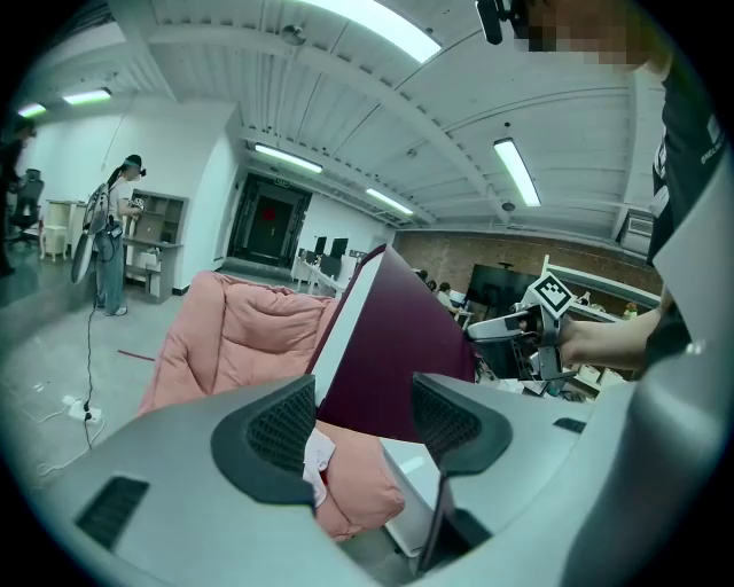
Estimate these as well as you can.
Work out how far the spot at pixel x=516, y=274 is from the spot at pixel x=299, y=169. Measure in cm. -> I'd say 515cm.
From the camera, how far is the spot at pixel x=278, y=226? Measure in cm. -> 478cm from the camera.
Please compute the straight-line distance between the spot at pixel x=278, y=226 and the spot at pixel x=205, y=259. Measure in cm. -> They're about 256cm apart.
How far into the scene is the spot at pixel x=421, y=193, counting from the camera? Measure in cm. -> 367cm, roughly.
Along the viewing direction, how far away is the spot at pixel x=516, y=274? Measure in cm. -> The camera is 246cm from the spot at pixel x=516, y=274.
Can you tell me whether the spot at pixel x=291, y=226 or the spot at pixel x=247, y=142 is closer to the camera? -> The spot at pixel x=247, y=142, I think.
Depth estimate for the spot at pixel x=205, y=259, please. Measure in cm. -> Somewhere near 263cm.
